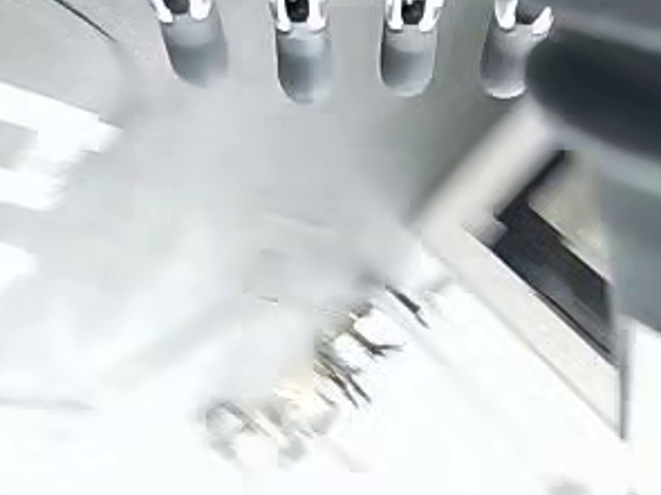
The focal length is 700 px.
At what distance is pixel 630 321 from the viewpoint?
4.64 inches

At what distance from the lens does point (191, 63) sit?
178 mm

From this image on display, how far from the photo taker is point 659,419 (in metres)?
0.133

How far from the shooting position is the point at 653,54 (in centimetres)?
5.8

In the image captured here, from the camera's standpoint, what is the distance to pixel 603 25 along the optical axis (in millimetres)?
54

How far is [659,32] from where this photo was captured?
0.050 m

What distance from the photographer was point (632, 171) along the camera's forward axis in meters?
0.063

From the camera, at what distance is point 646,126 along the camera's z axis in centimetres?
6.0
